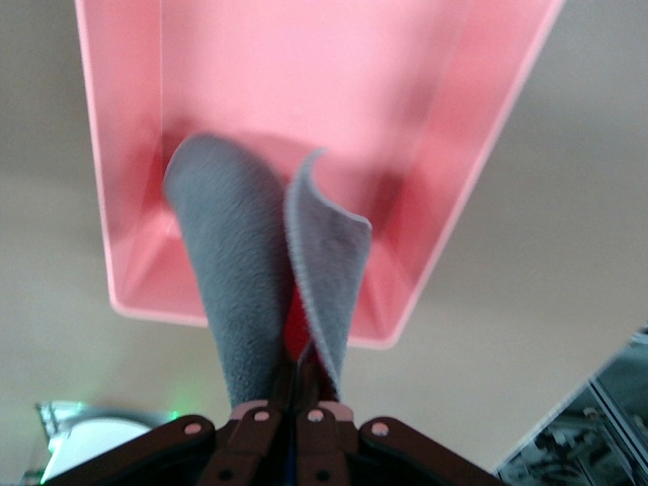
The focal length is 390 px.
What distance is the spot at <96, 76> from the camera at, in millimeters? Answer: 218 mm.
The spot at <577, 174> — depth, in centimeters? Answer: 36.9 cm.
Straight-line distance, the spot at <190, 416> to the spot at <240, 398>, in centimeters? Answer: 3.8 cm.
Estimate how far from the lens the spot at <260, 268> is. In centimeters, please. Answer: 18.3 cm.
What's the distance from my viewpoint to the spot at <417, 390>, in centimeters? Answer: 56.0 cm.
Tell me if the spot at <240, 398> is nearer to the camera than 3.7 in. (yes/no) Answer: No.
